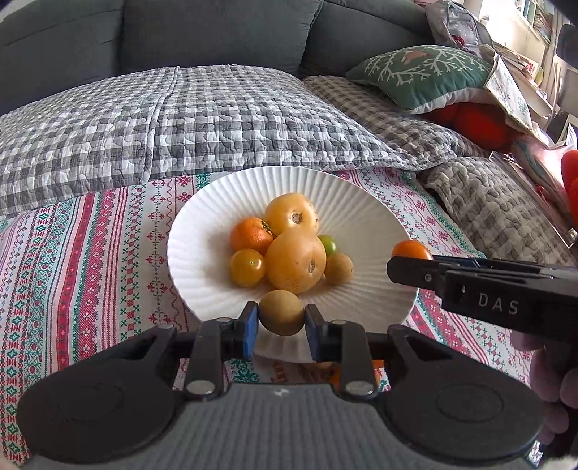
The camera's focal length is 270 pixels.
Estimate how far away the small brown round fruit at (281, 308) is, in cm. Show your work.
True size ~ 2.5 cm
Opposite edges: (281, 289), (281, 335)
Apparent size = 335 - 289 = 46 px
Depth = focal length * true size / apparent size = 270 * 2.5 / 46 = 14.7 cm
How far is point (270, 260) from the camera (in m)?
0.202
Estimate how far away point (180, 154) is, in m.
0.306
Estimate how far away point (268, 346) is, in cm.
15.7
